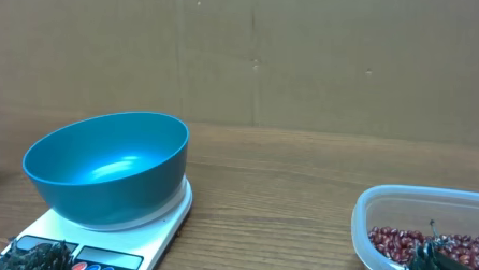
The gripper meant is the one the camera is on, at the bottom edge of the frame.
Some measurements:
The jaws are nearer to one of the blue bowl at x=104, y=167 and the white scale at x=118, y=255, namely the white scale.
